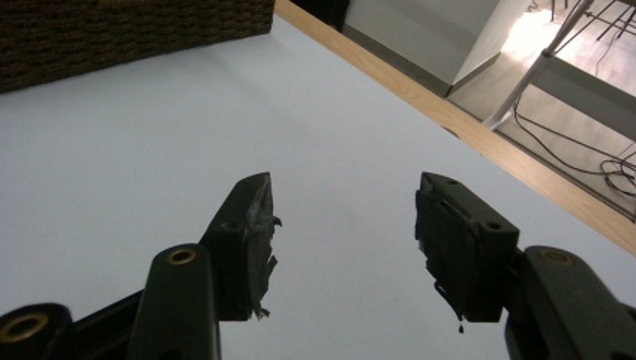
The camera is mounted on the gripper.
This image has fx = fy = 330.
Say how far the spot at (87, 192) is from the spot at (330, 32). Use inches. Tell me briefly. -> A string stretched from the spot at (87, 192) to the spot at (330, 32) would measure 18.0 inches.
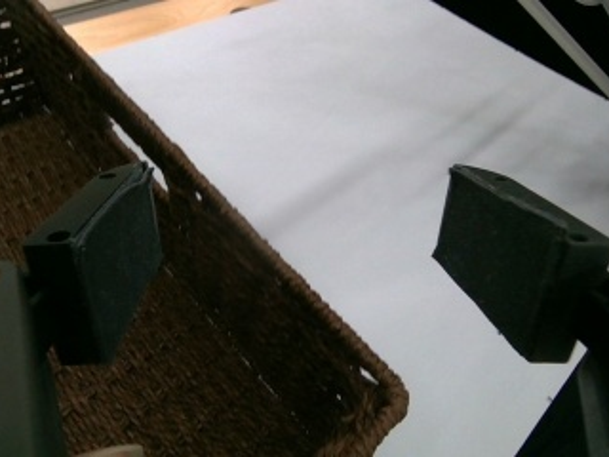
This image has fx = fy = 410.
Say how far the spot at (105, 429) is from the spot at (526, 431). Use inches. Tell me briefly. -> A string stretched from the spot at (105, 429) to the spot at (526, 431) would measure 10.1 inches.
